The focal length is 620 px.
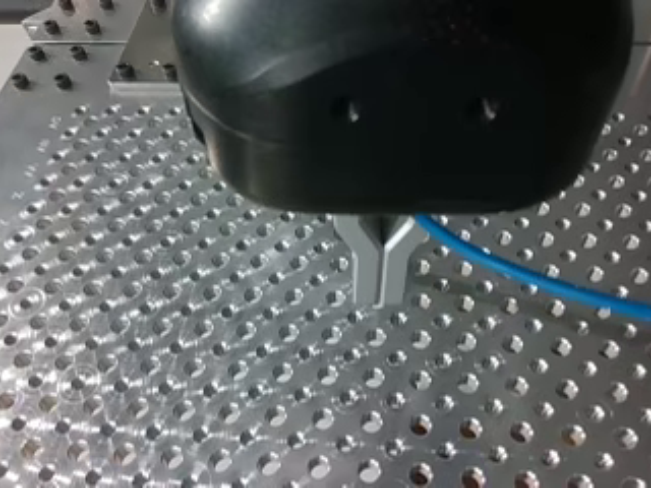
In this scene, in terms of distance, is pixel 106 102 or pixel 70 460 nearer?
pixel 70 460

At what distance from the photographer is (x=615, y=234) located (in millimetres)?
303

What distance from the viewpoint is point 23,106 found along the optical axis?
15.58 inches

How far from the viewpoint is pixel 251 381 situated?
0.270 metres

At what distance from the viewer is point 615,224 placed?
0.307 m

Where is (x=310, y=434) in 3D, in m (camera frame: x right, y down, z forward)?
(-0.006, 0.079, 0.253)

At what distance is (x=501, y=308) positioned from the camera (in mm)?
284

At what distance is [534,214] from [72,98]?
290 millimetres

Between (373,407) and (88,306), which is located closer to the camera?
(373,407)

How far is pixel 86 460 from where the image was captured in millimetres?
253

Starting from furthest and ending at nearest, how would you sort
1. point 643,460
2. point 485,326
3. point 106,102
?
point 106,102 > point 485,326 > point 643,460

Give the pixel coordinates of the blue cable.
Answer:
(584, 295)

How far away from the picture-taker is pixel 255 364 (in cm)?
27.4

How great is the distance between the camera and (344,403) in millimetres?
261

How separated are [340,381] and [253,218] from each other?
105mm

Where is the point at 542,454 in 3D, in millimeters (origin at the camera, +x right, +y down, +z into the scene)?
(85, 83, 241)

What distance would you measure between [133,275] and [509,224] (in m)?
0.191

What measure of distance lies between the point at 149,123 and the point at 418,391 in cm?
23.2
